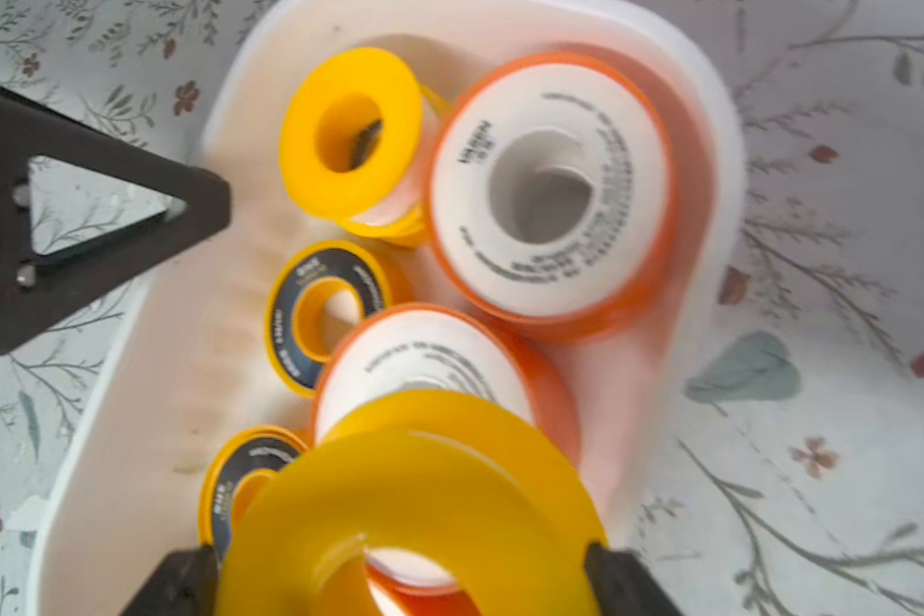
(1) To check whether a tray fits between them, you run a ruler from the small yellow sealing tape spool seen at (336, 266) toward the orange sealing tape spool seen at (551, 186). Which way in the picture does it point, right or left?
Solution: right
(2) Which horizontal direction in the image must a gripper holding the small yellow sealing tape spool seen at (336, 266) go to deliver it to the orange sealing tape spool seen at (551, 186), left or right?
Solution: right
